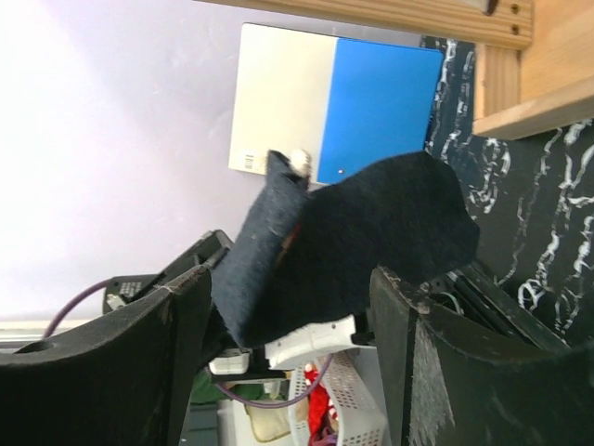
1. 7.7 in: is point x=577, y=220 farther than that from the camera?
Yes
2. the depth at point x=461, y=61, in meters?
0.550 m
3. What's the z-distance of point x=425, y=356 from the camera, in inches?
3.2 in
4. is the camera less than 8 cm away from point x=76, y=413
Yes
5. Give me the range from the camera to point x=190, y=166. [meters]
0.703 m
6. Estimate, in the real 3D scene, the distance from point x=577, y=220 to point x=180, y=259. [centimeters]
35.6 cm
